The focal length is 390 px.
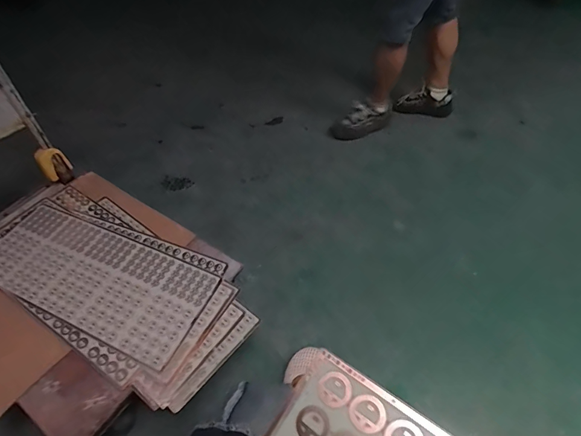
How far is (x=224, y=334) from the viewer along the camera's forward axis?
32.92 inches

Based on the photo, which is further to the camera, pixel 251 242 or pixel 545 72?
pixel 545 72

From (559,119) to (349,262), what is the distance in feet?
4.18

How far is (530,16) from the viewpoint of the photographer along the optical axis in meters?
2.26

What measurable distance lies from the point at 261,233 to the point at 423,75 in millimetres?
941

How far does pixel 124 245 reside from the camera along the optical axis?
956mm

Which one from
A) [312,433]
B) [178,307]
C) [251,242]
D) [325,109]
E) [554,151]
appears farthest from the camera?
[325,109]

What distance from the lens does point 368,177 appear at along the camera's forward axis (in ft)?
4.90

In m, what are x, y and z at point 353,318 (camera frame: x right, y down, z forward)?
(0.170, 0.277, 1.078)

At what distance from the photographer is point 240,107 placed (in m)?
1.74

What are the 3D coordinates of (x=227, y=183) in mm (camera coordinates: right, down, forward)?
(-232, -123, 1384)

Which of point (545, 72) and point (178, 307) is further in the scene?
point (545, 72)

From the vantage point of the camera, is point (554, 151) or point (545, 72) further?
point (545, 72)

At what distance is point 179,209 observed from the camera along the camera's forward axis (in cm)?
132.0

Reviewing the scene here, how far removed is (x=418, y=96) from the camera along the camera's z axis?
1664mm

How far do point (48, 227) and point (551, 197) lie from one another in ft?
4.98

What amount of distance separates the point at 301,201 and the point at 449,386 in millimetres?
697

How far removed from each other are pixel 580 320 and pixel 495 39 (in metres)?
1.74

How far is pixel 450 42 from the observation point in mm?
1453

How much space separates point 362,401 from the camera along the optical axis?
289 mm

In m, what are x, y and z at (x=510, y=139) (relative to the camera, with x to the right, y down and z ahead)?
(0.894, -0.320, 1.649)

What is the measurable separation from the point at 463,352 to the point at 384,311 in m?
0.21

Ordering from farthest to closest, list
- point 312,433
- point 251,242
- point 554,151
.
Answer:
point 554,151, point 251,242, point 312,433
